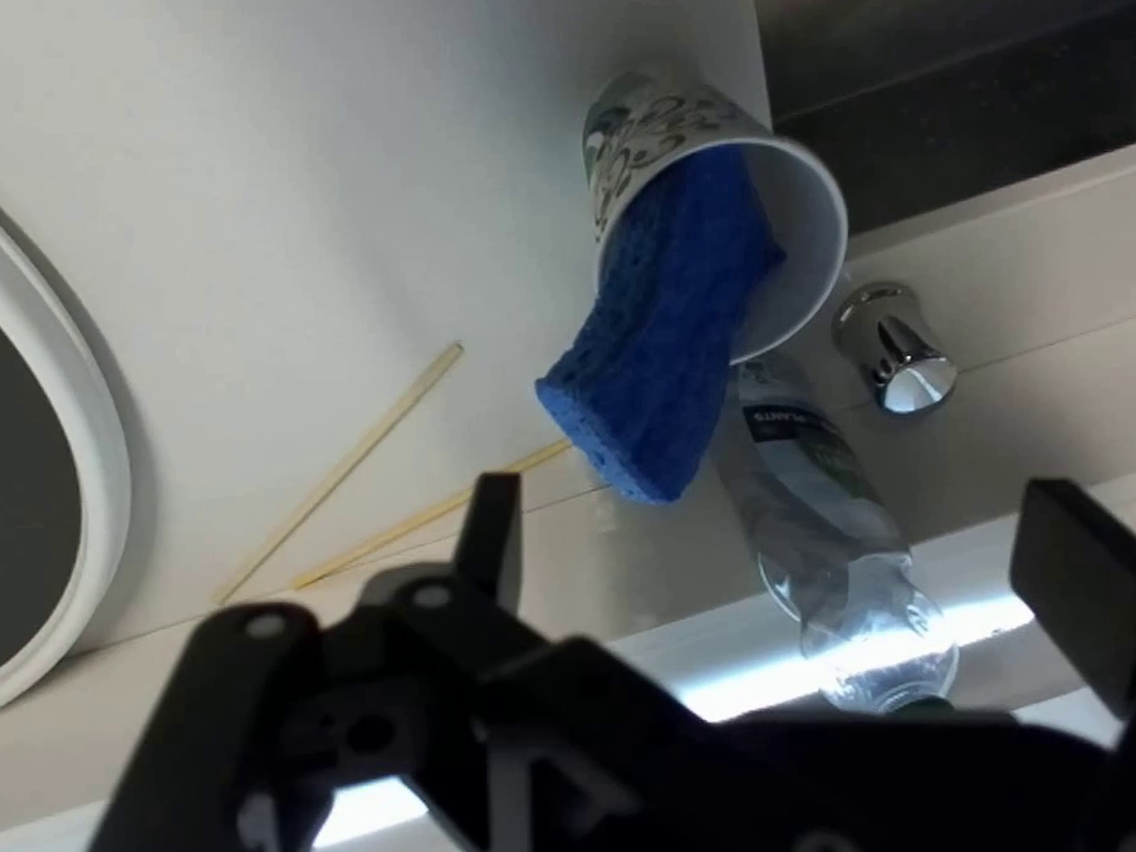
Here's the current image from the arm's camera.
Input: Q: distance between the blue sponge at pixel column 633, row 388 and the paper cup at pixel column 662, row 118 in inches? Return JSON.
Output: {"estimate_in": 3.9}
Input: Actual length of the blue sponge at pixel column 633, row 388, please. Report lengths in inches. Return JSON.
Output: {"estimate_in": 4.3}
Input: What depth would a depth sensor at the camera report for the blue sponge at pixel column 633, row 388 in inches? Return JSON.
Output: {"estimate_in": 11.2}
